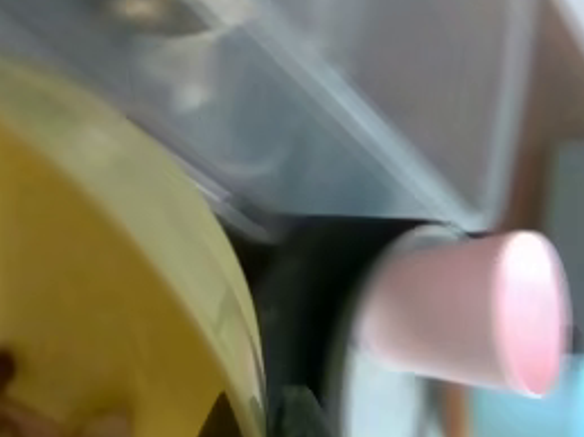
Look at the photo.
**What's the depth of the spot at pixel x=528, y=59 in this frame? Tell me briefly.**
The spot at pixel x=528, y=59 sits 623 millimeters from the camera.

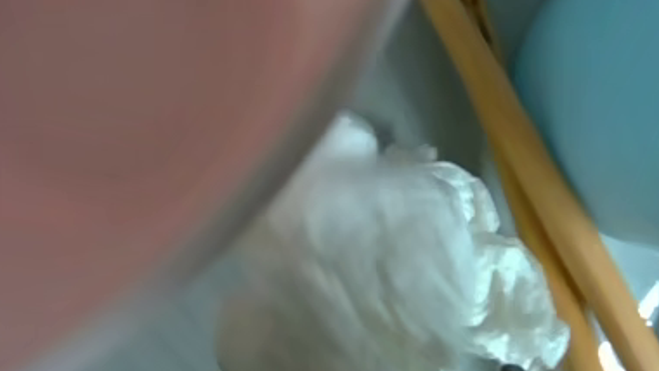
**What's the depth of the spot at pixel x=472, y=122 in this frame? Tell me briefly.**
The spot at pixel x=472, y=122 sits 119 millimeters from the camera.

